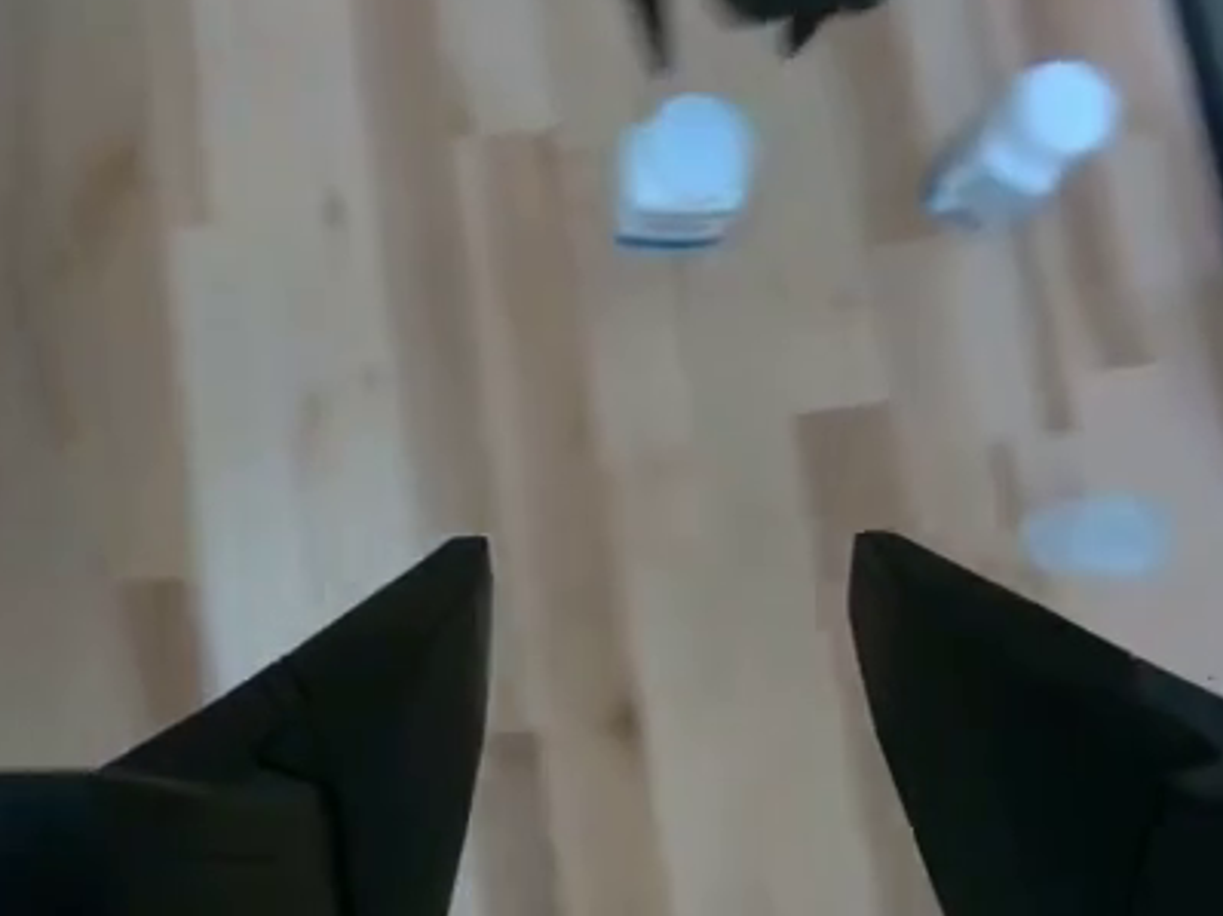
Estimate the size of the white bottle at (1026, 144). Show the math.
Real span ≈ 8.6 cm
Opposite edges: (951, 220), (1098, 73)
Span in the image = √((1098 - 951)² + (220 - 73)²) = 208 px
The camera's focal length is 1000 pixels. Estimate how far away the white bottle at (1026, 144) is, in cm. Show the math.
Distance from the camera = focal length × real span / span in the image = 1000 × 8.6 / 208 = 41.3 cm
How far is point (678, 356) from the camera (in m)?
0.446
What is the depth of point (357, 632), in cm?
8.0
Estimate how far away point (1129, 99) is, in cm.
48.7
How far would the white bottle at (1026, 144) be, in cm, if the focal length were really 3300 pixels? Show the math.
Distance from the camera = focal length × real span / span in the image = 3300 × 8.6 / 208 = 136.4 cm
